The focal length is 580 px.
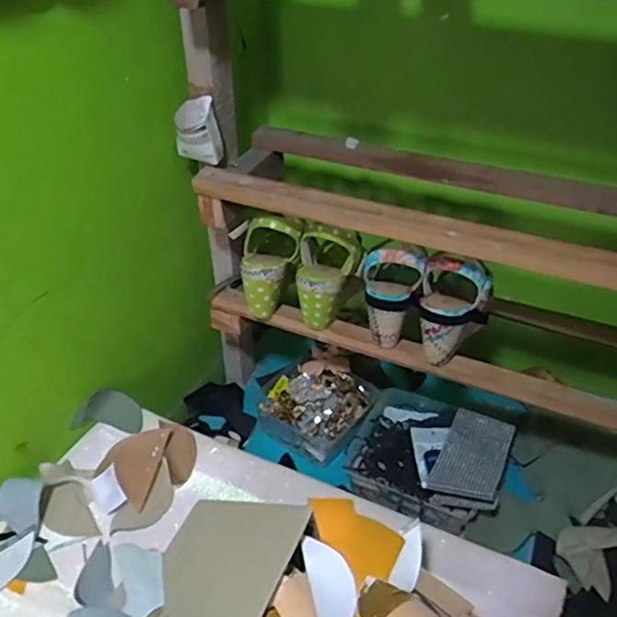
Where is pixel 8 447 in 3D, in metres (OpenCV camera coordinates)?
(-0.356, 0.165, 0.694)

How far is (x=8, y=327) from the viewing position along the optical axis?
63.7 cm

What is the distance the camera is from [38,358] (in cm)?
69.6

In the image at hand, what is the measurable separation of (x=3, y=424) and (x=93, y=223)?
0.262 meters

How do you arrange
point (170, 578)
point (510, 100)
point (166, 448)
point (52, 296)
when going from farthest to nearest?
point (510, 100) > point (166, 448) > point (52, 296) > point (170, 578)

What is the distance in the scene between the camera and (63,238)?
2.271 feet

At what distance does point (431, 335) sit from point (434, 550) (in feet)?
0.825

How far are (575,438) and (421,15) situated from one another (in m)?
0.687

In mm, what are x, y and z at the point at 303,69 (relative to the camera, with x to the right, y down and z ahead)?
(-9, -407, 996)

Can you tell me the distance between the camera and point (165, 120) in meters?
0.783

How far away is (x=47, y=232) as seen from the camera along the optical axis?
0.668 metres

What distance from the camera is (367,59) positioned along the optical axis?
1.009m

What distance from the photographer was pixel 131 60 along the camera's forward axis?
2.284 feet

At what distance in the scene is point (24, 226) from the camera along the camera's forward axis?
0.635 meters

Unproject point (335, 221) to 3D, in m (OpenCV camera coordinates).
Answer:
(0.033, -0.107, 0.719)

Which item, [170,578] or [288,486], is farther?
[288,486]

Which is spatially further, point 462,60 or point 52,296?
point 462,60

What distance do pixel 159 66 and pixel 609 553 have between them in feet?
2.908

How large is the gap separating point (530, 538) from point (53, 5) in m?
0.888

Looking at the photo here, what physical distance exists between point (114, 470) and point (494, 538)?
53.7cm

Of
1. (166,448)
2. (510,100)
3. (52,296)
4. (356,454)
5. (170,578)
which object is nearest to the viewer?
(170,578)

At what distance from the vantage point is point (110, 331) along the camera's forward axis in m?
0.828

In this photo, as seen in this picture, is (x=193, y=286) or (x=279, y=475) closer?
(x=279, y=475)
